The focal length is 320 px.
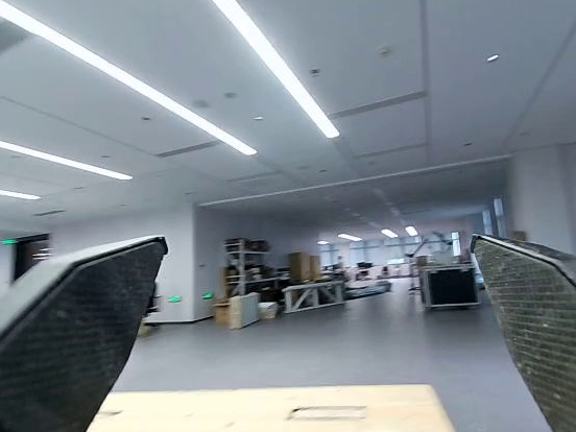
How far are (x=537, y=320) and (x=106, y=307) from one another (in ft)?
0.355

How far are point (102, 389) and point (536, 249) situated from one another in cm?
11.6

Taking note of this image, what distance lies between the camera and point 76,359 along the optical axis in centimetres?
7.9

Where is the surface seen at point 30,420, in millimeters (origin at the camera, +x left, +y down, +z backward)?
(54, 43, -68)

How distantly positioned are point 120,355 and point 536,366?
108mm

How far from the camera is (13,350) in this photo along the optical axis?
63mm

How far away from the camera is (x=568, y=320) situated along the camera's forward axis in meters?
0.065

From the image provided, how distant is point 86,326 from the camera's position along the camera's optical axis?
81 millimetres

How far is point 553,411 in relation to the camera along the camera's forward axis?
0.070 m

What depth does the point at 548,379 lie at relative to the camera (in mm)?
71

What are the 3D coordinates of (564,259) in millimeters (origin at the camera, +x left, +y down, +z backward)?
(-64, 10, -69)

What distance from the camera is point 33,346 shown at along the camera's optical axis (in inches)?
2.69

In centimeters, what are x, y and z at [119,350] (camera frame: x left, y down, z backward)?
(4.6, 3.6, -8.8)

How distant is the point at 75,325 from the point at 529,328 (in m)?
0.111

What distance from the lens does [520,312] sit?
0.253ft

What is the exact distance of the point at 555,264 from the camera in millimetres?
68
